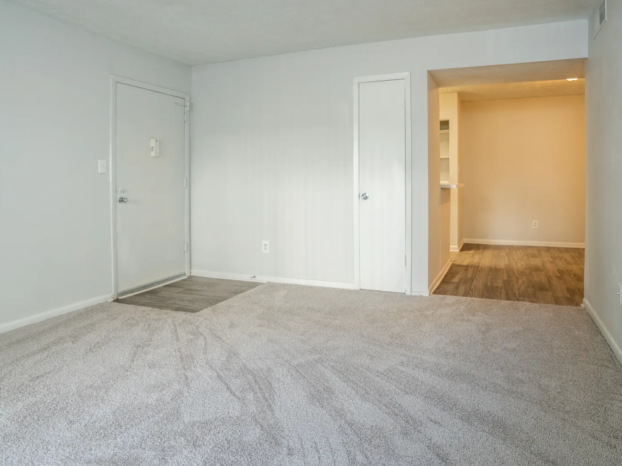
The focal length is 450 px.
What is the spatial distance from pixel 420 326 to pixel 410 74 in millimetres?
2247

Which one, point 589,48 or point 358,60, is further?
point 358,60

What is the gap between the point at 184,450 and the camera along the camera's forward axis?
5.79 ft

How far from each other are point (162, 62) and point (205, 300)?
95.3 inches

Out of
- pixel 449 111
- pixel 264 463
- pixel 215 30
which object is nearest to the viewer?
pixel 264 463

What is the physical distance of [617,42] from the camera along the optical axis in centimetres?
249

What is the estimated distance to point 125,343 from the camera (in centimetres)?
303

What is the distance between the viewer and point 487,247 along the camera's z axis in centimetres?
698

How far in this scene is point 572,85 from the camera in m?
5.91

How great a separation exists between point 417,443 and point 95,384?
5.48ft

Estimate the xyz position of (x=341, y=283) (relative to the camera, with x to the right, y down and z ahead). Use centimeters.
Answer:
(31, 50, 443)

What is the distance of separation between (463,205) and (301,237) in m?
4.06

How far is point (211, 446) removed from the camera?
5.84 feet

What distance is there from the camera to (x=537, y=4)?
10.2 ft

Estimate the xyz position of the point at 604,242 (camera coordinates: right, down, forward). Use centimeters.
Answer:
(195, 6, 283)

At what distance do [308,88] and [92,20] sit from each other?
186cm

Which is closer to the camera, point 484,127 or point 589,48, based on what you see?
point 589,48

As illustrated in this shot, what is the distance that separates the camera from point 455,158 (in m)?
6.64

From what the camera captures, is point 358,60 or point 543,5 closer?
point 543,5

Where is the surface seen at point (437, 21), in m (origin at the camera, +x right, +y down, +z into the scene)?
(1.02, -1.69, 3.51)

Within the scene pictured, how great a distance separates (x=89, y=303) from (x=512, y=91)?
6074mm

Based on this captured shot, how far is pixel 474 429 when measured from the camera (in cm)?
180

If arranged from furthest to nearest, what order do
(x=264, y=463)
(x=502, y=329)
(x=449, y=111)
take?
1. (x=449, y=111)
2. (x=502, y=329)
3. (x=264, y=463)
